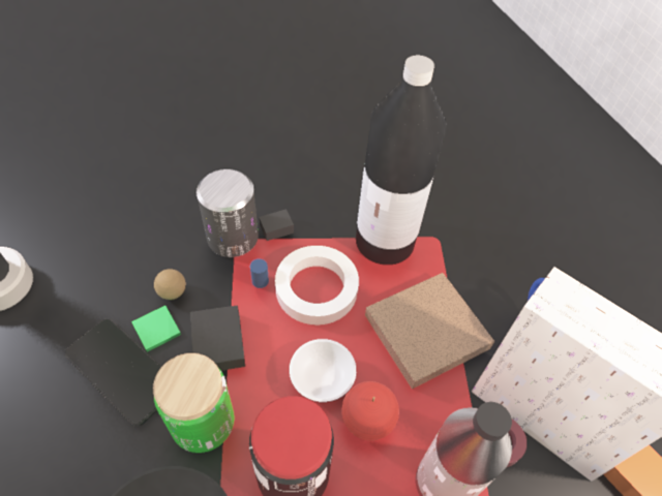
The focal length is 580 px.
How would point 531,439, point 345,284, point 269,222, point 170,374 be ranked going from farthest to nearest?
point 269,222
point 345,284
point 531,439
point 170,374

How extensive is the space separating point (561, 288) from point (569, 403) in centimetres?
13.0

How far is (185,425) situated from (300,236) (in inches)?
13.82

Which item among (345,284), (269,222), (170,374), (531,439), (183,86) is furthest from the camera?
(183,86)

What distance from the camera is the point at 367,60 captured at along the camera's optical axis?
43.86 inches

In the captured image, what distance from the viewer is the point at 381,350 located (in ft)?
2.49

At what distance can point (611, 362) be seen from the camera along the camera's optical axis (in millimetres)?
527

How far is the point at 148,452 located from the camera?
0.68 meters

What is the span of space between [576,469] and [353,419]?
27.1cm

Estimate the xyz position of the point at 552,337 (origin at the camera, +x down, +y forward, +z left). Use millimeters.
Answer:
(86, 559, -213)

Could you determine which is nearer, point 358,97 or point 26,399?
point 26,399

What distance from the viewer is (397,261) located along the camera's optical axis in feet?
2.74

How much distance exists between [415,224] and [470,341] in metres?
0.17

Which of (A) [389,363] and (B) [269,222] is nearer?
(A) [389,363]

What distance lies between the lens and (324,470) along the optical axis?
56.1 centimetres

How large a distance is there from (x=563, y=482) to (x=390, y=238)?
1.173 feet

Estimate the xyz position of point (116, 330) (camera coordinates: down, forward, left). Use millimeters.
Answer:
(106, 754, 277)

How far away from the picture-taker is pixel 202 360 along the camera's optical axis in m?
0.61

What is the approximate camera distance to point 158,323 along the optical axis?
0.76m

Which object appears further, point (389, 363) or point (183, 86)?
point (183, 86)

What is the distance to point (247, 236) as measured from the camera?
807mm

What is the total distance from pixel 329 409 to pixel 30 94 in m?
0.77

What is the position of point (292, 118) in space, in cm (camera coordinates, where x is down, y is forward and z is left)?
(-22.5, 101.2, 6.7)
